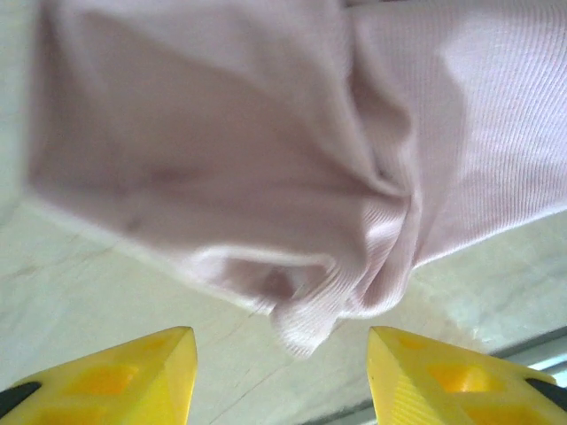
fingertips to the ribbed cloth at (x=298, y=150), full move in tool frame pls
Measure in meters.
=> right by 0.007, then up by 0.033, then forward by 0.069
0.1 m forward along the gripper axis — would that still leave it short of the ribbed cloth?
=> No
